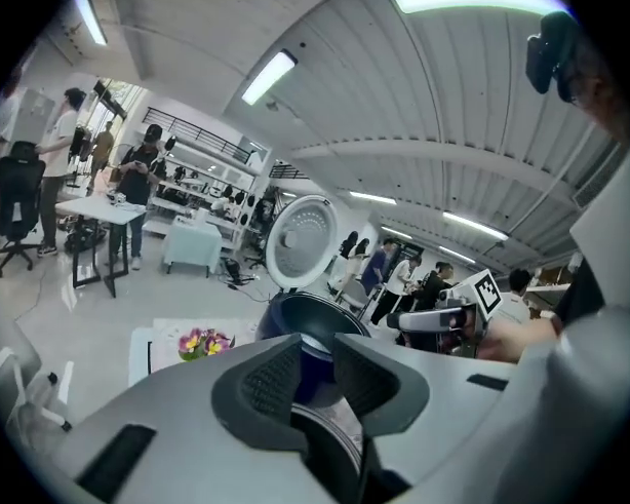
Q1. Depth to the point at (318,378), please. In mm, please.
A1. 236 millimetres

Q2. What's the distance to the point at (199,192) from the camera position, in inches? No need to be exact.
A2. 95 inches

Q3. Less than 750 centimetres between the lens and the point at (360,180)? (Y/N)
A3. Y

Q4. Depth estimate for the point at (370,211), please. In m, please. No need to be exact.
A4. 4.86 metres

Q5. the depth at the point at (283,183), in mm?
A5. 4826 millimetres

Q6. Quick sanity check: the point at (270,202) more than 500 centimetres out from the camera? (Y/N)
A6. N

